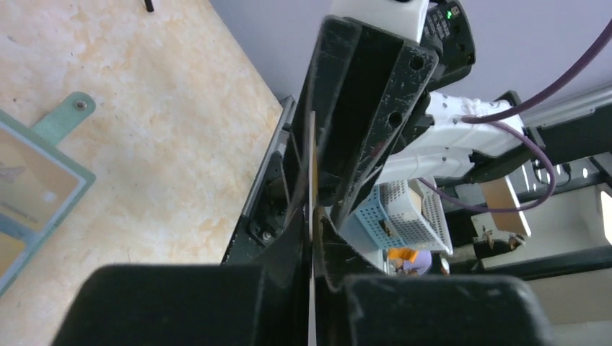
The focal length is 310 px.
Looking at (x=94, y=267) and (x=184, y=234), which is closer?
(x=94, y=267)

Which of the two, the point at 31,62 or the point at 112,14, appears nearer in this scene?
the point at 31,62

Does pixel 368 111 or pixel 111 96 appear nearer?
pixel 368 111

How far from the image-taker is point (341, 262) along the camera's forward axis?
8.5 centimetres

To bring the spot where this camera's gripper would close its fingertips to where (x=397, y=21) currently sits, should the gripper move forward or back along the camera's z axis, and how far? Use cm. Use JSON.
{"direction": "forward", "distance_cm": 3.5}

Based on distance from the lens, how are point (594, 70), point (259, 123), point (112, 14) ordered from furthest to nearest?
point (594, 70), point (259, 123), point (112, 14)

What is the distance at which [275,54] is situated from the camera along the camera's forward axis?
685 millimetres

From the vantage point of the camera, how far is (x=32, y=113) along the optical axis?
0.27 m

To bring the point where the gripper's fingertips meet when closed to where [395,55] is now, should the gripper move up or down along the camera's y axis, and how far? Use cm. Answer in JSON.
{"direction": "up", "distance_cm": 8.8}

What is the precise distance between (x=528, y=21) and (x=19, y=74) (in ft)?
2.51

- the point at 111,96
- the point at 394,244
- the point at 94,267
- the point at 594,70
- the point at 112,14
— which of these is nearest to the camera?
the point at 94,267

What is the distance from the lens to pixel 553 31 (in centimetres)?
59.1

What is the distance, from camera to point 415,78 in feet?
0.58

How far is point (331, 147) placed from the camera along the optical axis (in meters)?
0.21

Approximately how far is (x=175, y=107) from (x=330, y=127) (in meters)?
0.30

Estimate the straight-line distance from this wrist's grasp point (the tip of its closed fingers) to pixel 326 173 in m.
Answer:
0.06

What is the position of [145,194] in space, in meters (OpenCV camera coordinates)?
(-0.181, 0.023, 0.339)

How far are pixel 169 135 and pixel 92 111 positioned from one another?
0.306 ft

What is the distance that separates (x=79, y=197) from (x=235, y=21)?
1.609 feet

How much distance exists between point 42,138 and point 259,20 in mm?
486

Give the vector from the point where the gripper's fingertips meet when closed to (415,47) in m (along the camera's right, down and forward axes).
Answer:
(0.058, -0.090, 0.025)

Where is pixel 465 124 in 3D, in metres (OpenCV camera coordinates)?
(0.185, -0.059, 0.373)

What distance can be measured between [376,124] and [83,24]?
35.6cm

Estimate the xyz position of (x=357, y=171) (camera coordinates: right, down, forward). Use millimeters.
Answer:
(26, -1, 175)

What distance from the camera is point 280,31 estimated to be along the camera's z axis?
0.66m

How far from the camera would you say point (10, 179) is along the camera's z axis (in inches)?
9.34

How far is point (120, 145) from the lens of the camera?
333 mm
